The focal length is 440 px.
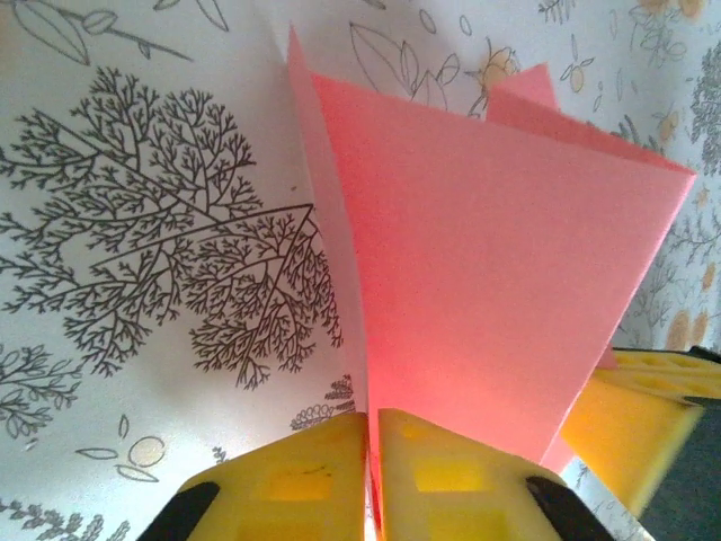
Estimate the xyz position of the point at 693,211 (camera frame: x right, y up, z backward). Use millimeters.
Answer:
(201, 37, -266)

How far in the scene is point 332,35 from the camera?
0.106 m

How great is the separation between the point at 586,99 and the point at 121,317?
182 mm

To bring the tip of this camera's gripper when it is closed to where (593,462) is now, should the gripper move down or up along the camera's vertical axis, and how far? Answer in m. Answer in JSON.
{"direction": "down", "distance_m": 0.020}

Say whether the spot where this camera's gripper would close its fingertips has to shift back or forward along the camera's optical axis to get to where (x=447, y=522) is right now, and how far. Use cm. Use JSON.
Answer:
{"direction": "back", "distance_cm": 3.5}

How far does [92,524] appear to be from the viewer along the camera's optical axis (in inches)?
3.65

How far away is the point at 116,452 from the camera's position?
0.093 meters

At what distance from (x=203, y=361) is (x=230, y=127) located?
0.174 feet

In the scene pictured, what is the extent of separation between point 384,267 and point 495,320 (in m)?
0.034

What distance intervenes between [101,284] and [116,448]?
3.6 cm

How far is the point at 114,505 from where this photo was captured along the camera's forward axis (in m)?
0.095

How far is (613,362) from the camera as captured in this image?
0.139 m

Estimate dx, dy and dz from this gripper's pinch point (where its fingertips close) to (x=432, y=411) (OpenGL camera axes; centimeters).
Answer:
(1.8, -0.6, -3.3)

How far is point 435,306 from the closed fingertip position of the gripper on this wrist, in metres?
0.039

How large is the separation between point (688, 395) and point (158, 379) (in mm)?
137

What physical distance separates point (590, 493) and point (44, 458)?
0.266 m

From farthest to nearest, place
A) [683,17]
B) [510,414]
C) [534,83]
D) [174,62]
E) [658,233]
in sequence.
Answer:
[683,17] → [534,83] → [510,414] → [658,233] → [174,62]

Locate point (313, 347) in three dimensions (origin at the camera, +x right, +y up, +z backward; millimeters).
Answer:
(-14, -21, -118)

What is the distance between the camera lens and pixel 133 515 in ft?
0.320

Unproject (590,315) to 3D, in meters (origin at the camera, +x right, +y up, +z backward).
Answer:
(0.061, -0.012, -0.117)

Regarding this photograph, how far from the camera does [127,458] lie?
95 millimetres

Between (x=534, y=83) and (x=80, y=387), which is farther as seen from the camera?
(x=534, y=83)

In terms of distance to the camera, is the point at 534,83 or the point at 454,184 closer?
the point at 454,184

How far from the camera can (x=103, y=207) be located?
0.276ft

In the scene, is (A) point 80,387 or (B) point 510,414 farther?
(B) point 510,414

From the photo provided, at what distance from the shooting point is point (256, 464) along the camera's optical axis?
0.225ft

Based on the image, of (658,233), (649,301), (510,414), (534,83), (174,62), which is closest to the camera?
(174,62)
